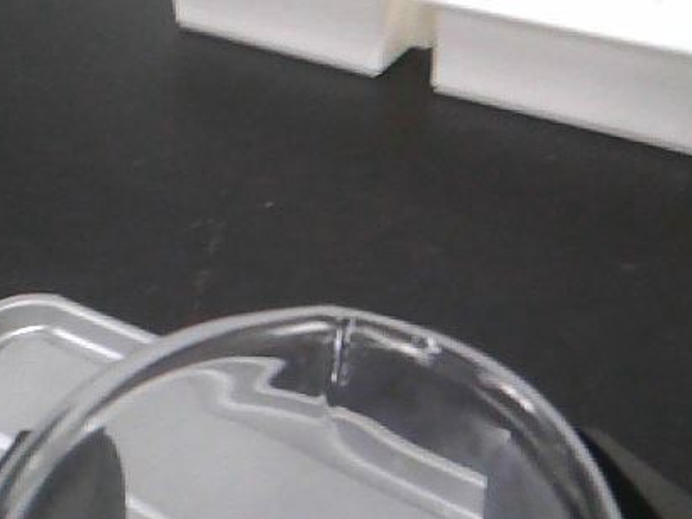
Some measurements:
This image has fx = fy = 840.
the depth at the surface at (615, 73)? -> around 36.6 cm
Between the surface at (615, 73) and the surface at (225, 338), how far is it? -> around 30.4 cm
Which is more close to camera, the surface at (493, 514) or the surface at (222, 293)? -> the surface at (493, 514)
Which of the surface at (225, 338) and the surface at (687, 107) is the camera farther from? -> the surface at (687, 107)
